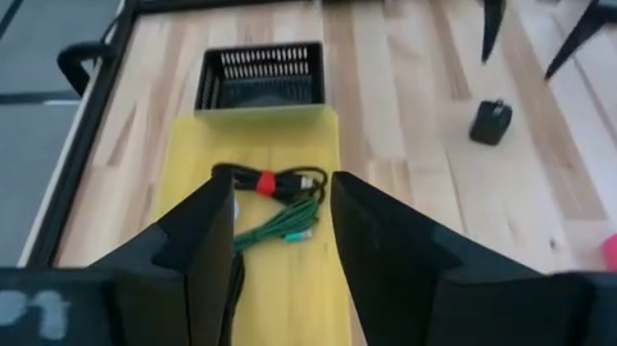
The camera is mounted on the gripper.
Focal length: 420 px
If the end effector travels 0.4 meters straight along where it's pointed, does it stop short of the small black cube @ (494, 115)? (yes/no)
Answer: no
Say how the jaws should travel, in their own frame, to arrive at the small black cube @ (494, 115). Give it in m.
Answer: 0.250 meters to the right; 0.090 meters down; 0.317 meters forward
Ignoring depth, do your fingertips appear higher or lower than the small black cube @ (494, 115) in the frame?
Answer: lower
